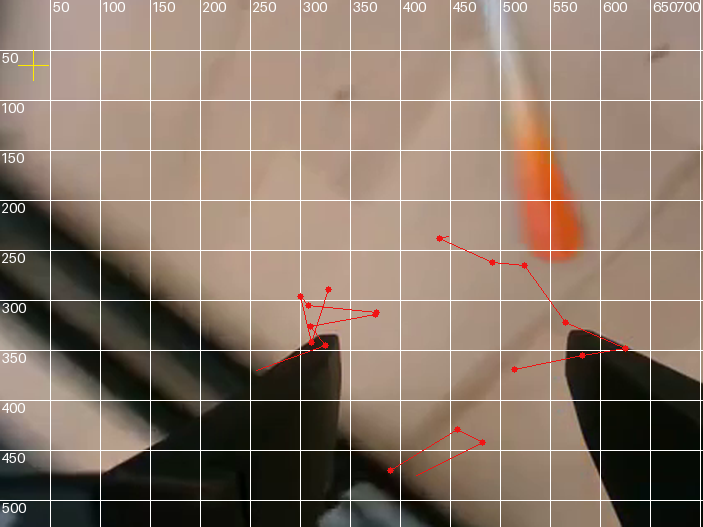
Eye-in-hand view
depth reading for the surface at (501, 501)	281 mm.
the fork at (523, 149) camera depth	212 mm.
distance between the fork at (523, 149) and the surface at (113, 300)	231 mm.
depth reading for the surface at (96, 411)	374 mm.
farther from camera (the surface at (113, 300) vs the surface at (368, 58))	The surface at (113, 300).
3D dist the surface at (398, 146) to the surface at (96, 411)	280 mm.
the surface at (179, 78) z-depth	263 mm.
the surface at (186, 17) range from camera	250 mm.
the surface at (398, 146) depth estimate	233 mm.
